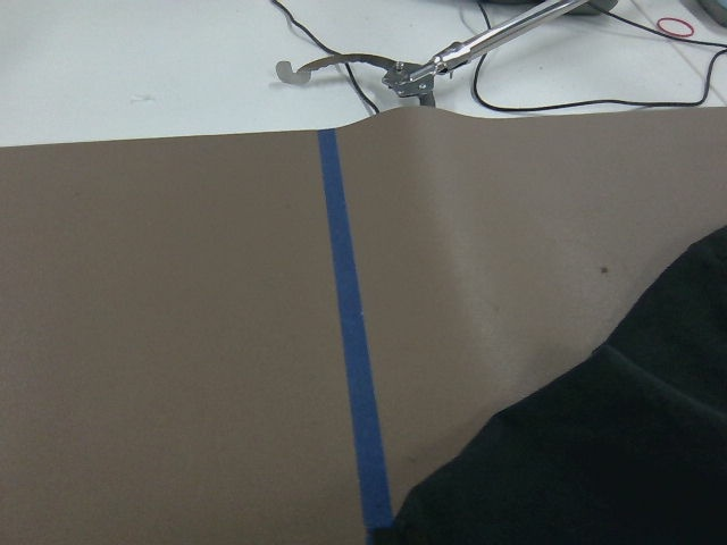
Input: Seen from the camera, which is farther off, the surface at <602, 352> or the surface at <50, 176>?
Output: the surface at <50, 176>
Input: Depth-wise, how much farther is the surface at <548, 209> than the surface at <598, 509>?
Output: around 3.6 in
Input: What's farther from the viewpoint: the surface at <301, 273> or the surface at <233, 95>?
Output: the surface at <233, 95>
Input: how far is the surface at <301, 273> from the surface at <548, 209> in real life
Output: around 5.1 in
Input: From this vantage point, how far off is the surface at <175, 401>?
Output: around 8.0 in
